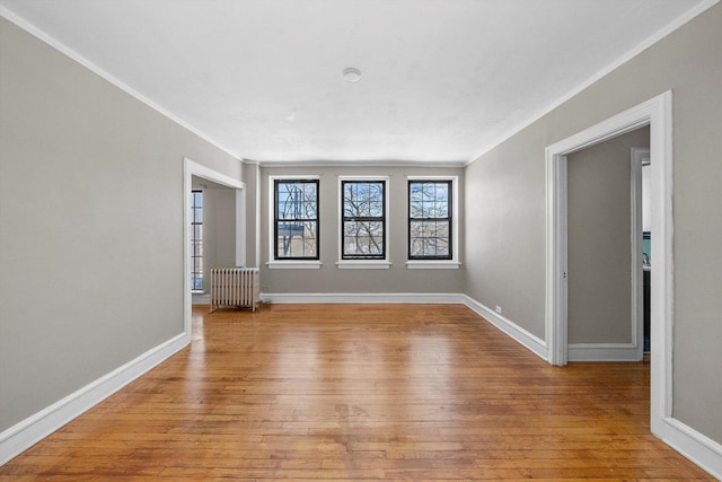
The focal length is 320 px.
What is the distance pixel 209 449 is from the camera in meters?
1.92

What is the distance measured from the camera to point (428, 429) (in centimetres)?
211

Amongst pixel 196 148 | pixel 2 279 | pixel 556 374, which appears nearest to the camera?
pixel 2 279

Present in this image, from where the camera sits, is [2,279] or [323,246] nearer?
[2,279]

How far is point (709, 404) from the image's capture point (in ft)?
5.73

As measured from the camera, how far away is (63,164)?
217 cm

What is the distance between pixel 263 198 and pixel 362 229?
1.95 meters

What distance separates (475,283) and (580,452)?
138 inches

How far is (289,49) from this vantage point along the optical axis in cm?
216

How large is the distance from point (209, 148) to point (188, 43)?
237 cm

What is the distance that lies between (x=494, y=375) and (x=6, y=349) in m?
3.50

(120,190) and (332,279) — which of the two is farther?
(332,279)

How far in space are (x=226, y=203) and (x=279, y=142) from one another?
2.02 m

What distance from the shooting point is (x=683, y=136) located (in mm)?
1874

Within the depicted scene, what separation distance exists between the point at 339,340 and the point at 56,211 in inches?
112

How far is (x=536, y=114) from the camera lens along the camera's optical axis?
11.1 ft

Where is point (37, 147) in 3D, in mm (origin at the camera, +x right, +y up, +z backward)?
(-2039, 591, -2002)

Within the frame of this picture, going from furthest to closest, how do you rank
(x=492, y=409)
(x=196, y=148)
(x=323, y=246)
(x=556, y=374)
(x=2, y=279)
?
1. (x=323, y=246)
2. (x=196, y=148)
3. (x=556, y=374)
4. (x=492, y=409)
5. (x=2, y=279)

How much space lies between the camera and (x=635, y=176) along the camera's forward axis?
10.4 ft

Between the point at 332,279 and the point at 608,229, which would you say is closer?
the point at 608,229

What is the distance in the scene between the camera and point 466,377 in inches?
113

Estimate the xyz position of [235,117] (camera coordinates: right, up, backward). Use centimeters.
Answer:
(-139, 136, -351)

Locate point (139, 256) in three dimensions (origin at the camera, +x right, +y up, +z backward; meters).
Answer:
(-2.05, -0.15, -2.93)
